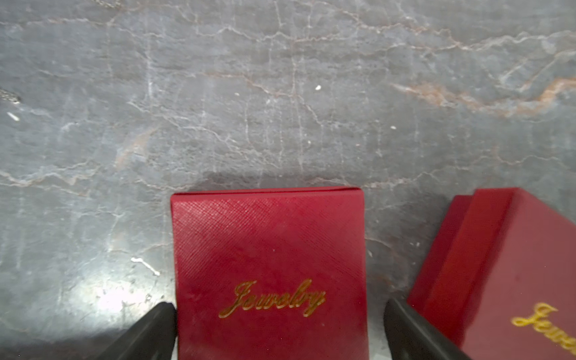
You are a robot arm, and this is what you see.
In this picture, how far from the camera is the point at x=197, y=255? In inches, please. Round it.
Roughly 3 in.
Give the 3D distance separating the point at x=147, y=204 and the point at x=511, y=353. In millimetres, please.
Roughly 167 mm.
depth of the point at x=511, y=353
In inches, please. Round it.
Roughly 4 in.
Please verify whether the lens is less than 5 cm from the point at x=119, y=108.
No.
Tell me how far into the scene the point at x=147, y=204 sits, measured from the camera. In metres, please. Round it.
Roughly 0.11 m.
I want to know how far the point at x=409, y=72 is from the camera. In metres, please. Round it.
Roughly 0.13 m.
